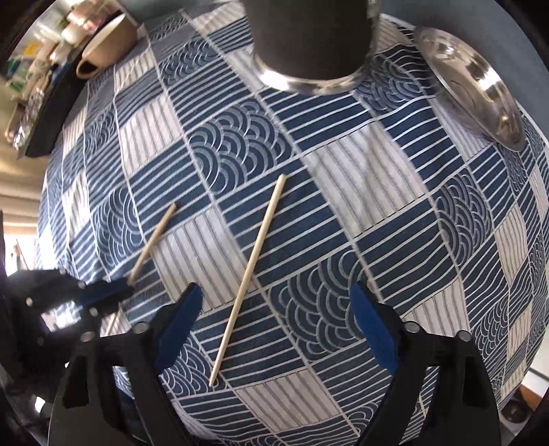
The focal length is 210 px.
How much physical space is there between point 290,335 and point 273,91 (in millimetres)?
200

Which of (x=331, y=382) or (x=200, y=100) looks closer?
(x=331, y=382)

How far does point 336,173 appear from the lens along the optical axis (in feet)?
0.478

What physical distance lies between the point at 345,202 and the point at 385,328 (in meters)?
0.094

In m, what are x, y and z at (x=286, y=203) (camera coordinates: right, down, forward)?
(0.009, -0.017, 0.150)

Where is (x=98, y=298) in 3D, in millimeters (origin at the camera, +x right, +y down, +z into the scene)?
(-149, 60, 127)

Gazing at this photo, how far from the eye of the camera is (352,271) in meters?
0.140

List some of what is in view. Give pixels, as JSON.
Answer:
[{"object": "steel plate", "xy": [477, 100]}, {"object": "beige mug", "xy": [106, 45]}]

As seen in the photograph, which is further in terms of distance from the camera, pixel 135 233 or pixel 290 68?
pixel 135 233

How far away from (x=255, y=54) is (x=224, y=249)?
190 millimetres

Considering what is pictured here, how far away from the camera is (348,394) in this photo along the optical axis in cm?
13.2

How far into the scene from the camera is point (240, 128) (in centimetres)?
15.8

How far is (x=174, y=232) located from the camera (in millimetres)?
160

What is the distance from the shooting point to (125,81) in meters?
0.188

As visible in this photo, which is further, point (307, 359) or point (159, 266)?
point (159, 266)

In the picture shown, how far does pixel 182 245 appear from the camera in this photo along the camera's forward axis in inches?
6.25

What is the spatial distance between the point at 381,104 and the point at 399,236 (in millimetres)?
114

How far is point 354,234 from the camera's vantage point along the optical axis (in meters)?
0.142
